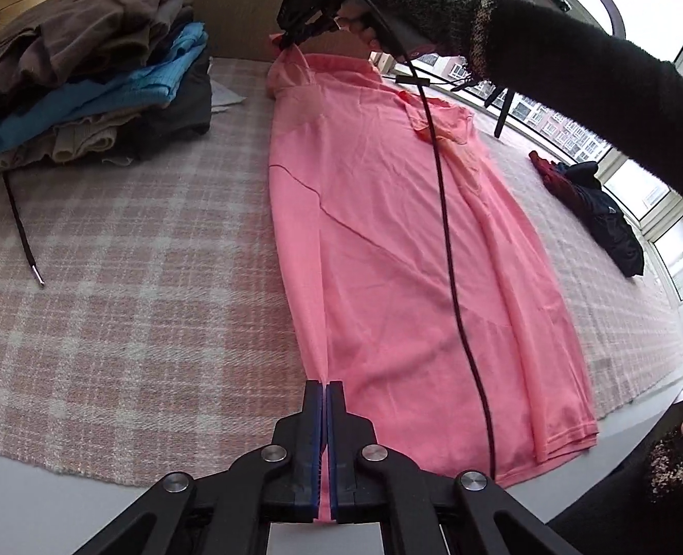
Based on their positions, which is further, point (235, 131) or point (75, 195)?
point (235, 131)

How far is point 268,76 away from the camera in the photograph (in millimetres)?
338

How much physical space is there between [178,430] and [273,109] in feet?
1.081

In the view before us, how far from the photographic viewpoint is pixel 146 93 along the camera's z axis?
17.4 centimetres

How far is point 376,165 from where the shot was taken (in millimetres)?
306

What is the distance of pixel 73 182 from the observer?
0.593 feet

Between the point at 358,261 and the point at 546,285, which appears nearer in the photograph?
the point at 358,261

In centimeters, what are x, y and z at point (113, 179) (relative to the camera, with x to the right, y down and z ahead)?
(-18.1, -8.4, 19.6)

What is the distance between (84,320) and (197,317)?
0.237 feet

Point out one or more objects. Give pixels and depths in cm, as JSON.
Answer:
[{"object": "pink garment", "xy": [407, 246], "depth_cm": 25.2}, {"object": "plaid cloth", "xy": [124, 276], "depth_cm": 16.1}]

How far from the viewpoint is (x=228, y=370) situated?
0.155 meters

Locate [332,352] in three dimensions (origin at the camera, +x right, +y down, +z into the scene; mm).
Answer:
(-5, 43, 179)

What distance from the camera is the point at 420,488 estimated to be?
0.191 feet

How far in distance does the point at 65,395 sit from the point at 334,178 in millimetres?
260

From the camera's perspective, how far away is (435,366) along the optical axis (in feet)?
0.648

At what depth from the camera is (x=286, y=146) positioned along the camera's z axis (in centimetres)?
27.3

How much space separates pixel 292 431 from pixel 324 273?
135 millimetres
